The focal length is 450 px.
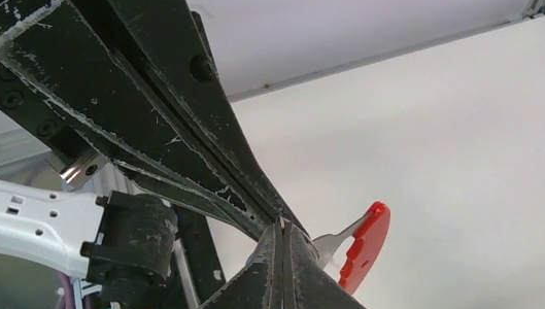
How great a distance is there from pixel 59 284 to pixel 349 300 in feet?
1.66

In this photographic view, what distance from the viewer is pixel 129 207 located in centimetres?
39.7

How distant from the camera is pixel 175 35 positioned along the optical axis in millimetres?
131

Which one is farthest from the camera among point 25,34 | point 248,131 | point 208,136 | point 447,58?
point 447,58

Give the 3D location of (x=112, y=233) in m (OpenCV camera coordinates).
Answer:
(-0.136, 0.067, 0.378)

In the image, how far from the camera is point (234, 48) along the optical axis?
68.3 cm

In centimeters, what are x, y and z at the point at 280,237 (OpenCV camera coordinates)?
(0.2, 2.4, 12.9)

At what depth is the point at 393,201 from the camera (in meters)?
0.55

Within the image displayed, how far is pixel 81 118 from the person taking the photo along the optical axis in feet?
0.41

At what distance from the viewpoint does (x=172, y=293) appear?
47.6 cm

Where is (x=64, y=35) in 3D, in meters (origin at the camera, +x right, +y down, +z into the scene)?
(-0.051, -0.029, 0.112)

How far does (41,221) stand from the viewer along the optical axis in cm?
36.3

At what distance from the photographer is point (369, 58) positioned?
2.584 ft

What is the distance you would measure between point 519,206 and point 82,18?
561 millimetres

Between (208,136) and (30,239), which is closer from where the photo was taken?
(208,136)

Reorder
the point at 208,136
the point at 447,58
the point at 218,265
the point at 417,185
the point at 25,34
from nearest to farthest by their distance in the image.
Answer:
1. the point at 25,34
2. the point at 208,136
3. the point at 218,265
4. the point at 417,185
5. the point at 447,58

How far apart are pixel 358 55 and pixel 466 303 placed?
45.9cm

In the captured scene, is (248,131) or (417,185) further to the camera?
(248,131)

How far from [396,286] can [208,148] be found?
1.310 feet

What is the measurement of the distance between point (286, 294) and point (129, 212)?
33.3 cm

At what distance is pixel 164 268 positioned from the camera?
386 millimetres

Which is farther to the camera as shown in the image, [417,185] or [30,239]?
[417,185]

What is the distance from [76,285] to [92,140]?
1.345ft
